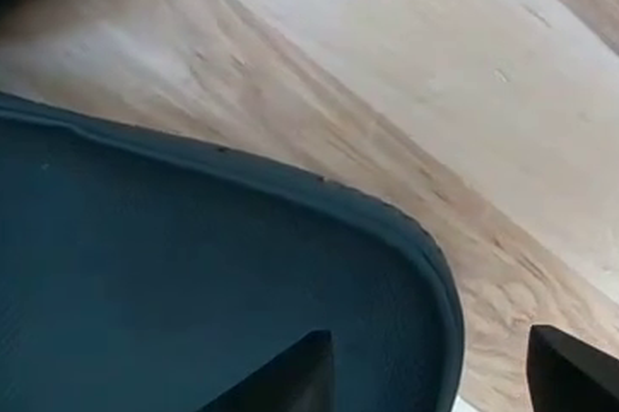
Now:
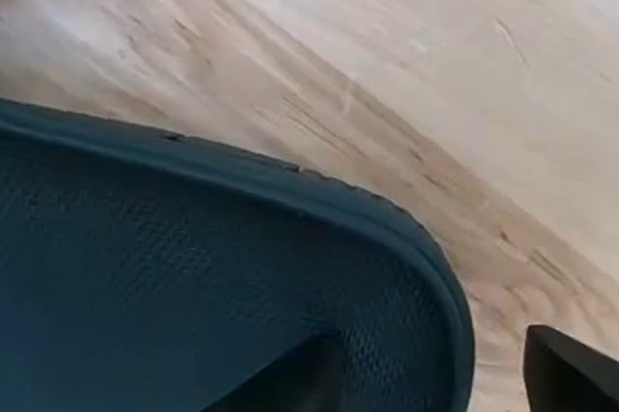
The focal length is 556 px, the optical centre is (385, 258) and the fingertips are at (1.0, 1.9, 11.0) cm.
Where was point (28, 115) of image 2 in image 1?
[107, 128]
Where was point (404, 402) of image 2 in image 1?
[403, 380]
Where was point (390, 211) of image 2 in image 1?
[399, 217]
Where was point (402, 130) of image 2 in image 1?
[415, 153]
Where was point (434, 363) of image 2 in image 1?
[430, 347]
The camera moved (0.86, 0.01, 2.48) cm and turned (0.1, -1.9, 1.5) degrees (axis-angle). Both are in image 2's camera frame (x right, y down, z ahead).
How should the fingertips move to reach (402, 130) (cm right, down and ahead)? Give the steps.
Match in image 1: (415, 153)
Lens distortion: small
With the camera's turn undone = (415, 153) rotated by (-0.1, 1.9, -1.5) degrees = (431, 153)
Disparity in x = 431 - 402 = 29 px
Pixels from centre = 431 - 385 = 46 px
Depth = (focal length · move right - pixels from centre · move ahead) / disparity = (556 · 0.86 - 46 · 2.48) / 29 = (478.16 - 114.08) / 29 = 364.08 / 29 = 12.6 cm
Right of the camera = (x - centre x) · depth / focal length = (402 - 385) · 12.6 / 556 = 0.4 cm
Down from the camera = (y - centre y) · depth / focal length = (130 - 258) · 12.6 / 556 = -2.9 cm
From the fingertips = (right, down, depth) - fingertips = (0.4, -2.9, 12.6) - (1.0, 1.9, 11.0) = (-0.6, -4.8, 1.6) cm
Between the fingers? no
